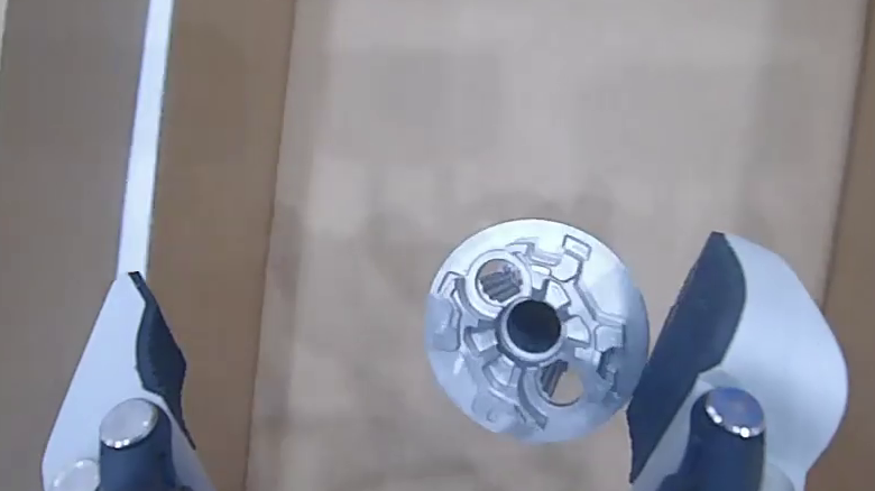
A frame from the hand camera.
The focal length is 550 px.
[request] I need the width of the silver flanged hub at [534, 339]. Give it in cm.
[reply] About 4 cm.
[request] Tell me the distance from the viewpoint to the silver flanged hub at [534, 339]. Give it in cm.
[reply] It's 10 cm away.
